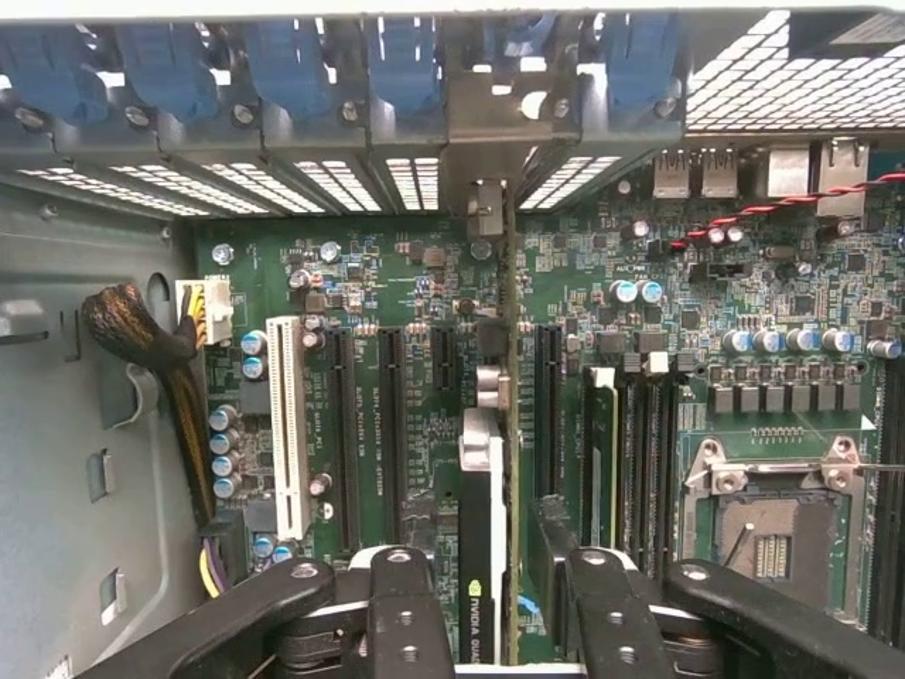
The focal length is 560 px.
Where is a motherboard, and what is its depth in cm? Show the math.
Position in the image: (702, 378)
Endpoints: (213, 453), (883, 403)
Size in the image = sqrt((883 - 213)**2 + (453 - 403)**2) = 672 px
Physical size ~ 27.6 cm
Distance = focal length * physical size / size in the image = 560 * 27.6 / 672 = 23.0 cm
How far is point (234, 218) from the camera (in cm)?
21.7
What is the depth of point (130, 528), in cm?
18.4
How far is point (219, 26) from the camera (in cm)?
10.0
